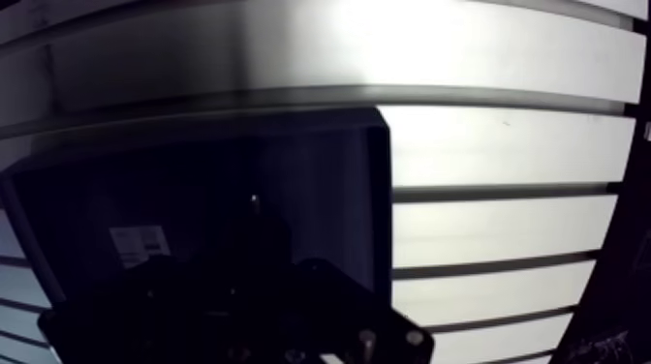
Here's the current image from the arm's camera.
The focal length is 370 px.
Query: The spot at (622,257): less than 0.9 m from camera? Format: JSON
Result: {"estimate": false}
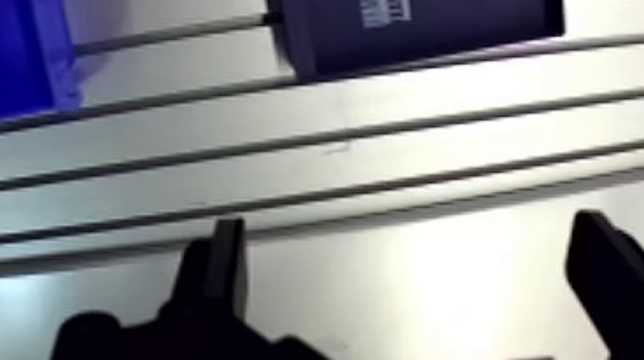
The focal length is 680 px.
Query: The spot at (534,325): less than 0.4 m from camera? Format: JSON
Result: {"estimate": false}
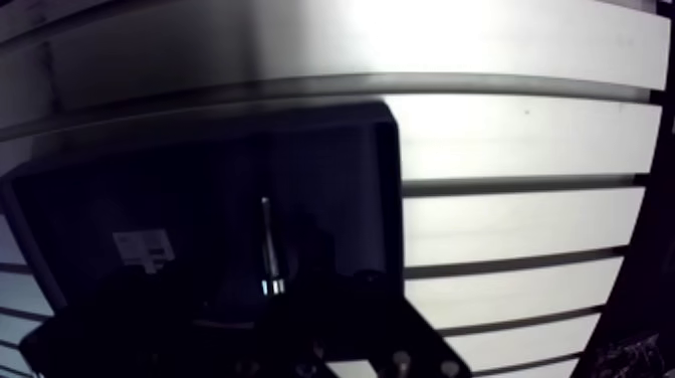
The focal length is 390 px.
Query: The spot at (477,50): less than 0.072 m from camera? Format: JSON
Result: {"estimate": false}
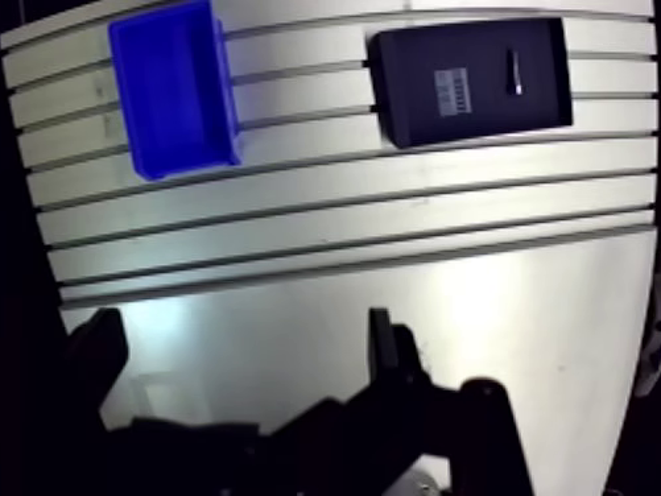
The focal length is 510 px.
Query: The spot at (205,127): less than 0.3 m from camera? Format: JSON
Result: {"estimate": false}
